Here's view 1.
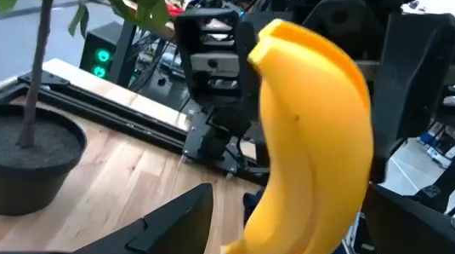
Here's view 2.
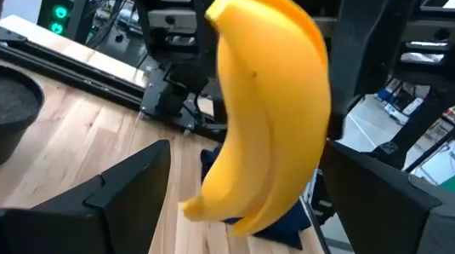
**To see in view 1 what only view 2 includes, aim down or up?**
down

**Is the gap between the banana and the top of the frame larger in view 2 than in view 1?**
no

